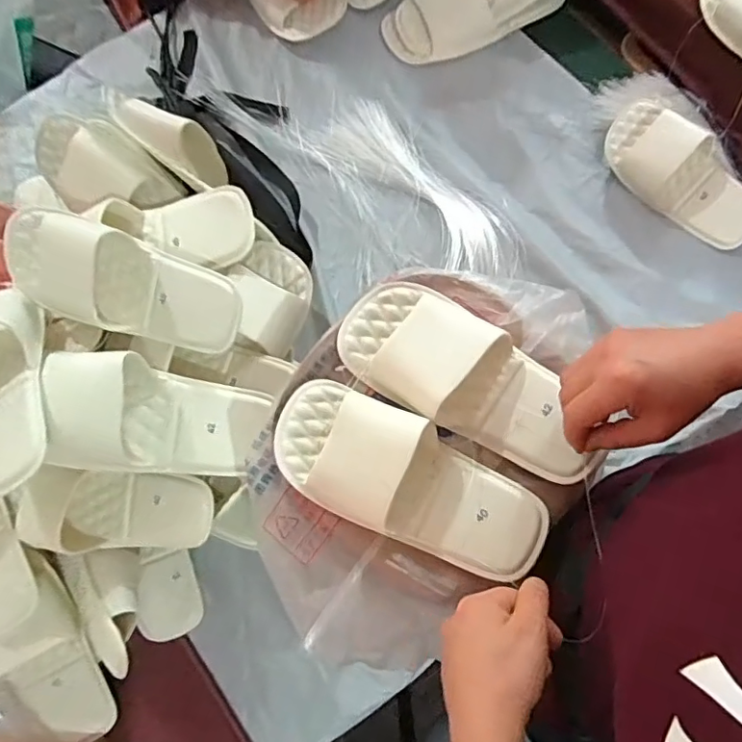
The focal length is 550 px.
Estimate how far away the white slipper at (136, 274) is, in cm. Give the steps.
Edges: (3, 244), (239, 322)
Physical size across the view ≈ 25.3 cm
Size in the image = √((239 - 3)² + (322 - 244)²) = 249 px
Distance = focal length · physical size / size in the image = 550 · 25.3 / 249 = 55.9 cm
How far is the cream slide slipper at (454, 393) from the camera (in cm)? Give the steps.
Edges: (344, 318), (602, 460)
Physical size across the view ≈ 23.9 cm
Size in the image = √((602 - 344)² + (460 - 318)²) = 294 px
Distance = focal length · physical size / size in the image = 550 · 23.9 / 294 = 44.7 cm
